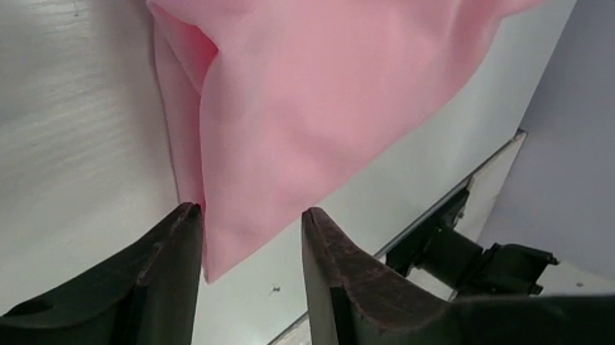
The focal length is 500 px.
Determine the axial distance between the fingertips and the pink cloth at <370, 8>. 99 mm
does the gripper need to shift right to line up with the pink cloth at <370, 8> Yes
